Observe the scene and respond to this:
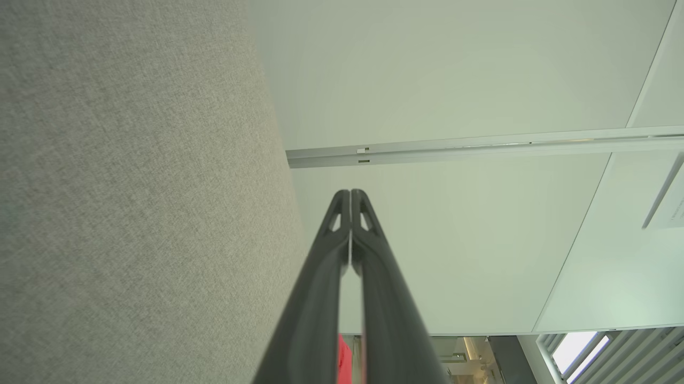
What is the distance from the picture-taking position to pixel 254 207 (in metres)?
0.300

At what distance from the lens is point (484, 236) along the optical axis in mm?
860

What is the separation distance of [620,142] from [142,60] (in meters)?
0.994

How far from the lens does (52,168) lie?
0.363ft

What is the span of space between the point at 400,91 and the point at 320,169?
12.46 inches

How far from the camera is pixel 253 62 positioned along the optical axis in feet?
1.063

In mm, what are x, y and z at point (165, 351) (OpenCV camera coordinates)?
(-116, 110, 166)

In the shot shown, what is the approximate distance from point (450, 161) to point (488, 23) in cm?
33.9

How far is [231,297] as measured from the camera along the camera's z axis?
0.242 meters

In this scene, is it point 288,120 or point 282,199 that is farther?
point 288,120

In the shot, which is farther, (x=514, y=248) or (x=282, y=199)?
(x=514, y=248)

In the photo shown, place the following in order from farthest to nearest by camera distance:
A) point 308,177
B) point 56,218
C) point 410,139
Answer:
point 308,177
point 410,139
point 56,218

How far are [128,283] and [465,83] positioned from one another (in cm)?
68.6

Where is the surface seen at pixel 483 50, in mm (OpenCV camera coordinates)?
(312, -297, 564)

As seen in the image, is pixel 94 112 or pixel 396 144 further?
pixel 396 144

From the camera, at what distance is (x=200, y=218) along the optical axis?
8.17 inches

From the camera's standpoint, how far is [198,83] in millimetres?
214

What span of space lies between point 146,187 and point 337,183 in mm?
665

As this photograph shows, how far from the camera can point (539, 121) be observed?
0.638m

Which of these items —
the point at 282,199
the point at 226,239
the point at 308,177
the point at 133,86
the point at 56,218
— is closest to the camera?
the point at 56,218

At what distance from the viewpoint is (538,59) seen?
1.845 ft

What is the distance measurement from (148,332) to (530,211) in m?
0.945

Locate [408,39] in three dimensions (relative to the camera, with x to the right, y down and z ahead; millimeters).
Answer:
(145, -318, 561)
